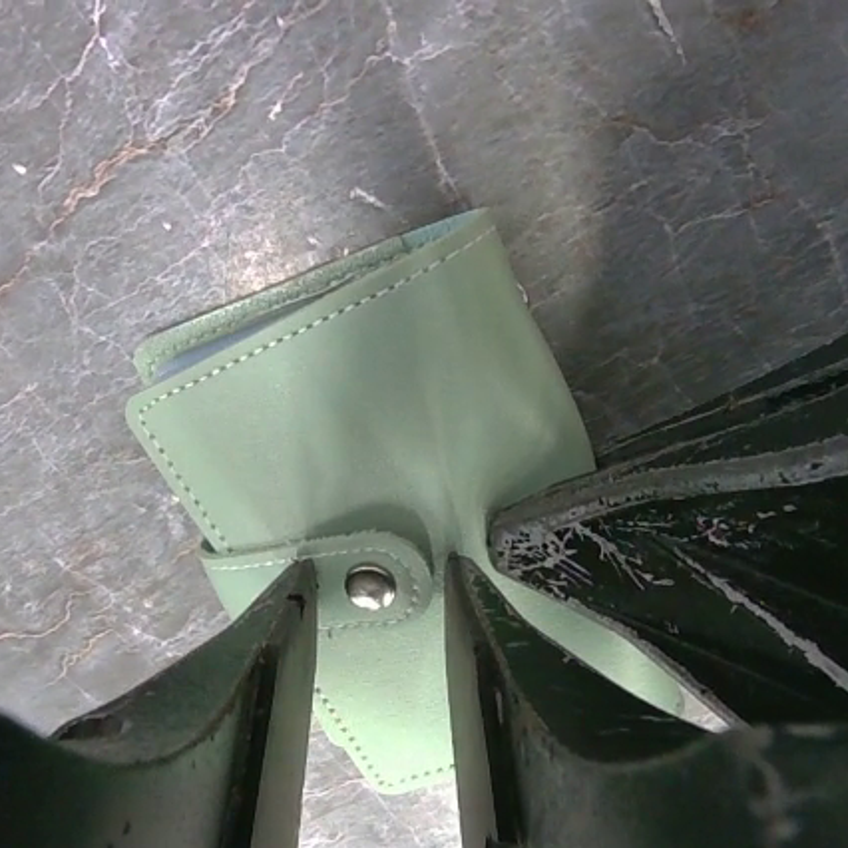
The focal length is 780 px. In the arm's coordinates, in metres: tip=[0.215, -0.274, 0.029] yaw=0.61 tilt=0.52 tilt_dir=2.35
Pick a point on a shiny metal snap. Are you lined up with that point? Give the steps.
Shiny metal snap: at (371, 588)
Going straight down, the gripper lands at: (379, 583)
Error right in the picture ≈ -0.002 m
Error up in the picture ≈ -0.001 m
Picture right, in the arm's axes = (cos(yaw), sin(yaw)) = (cos(0.61), sin(0.61)) = (0.820, 0.573)
Picture up, in the arm's axes = (-sin(yaw), cos(yaw)) = (-0.573, 0.820)
Move = error right × picture right + error up × picture up = -0.002 × (0.820, 0.573) + (-0.001) × (-0.573, 0.820) = (-0.001, -0.002) m
New position = tip + move = (0.215, -0.274) + (-0.001, -0.002) = (0.214, -0.276) m
Length of the move = √((-0.001)² + (-0.002)²) = 0.002 m
Lined up (within 0.02 m)? 0.002 < 0.02, so yes
